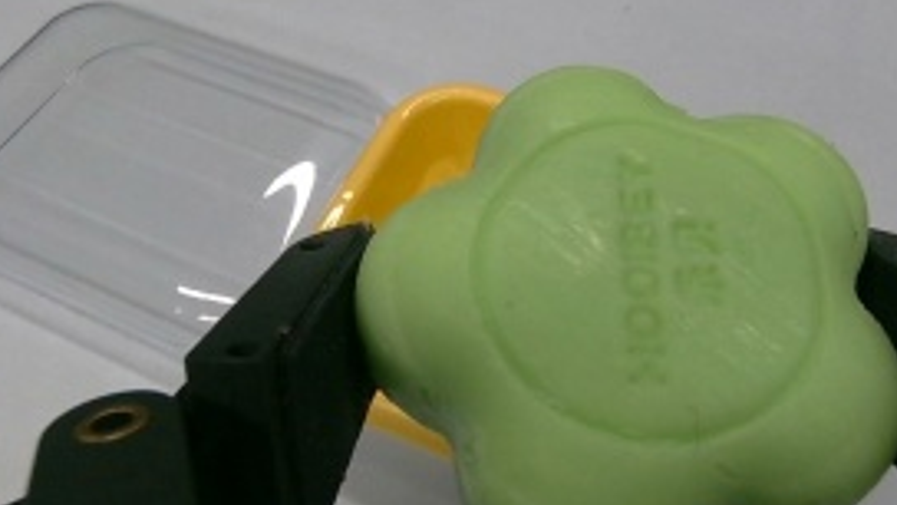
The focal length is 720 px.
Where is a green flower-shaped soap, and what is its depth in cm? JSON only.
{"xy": [621, 331], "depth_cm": 7.1}
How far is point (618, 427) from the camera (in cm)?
6.8
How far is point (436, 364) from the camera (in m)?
0.073
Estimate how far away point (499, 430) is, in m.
0.070
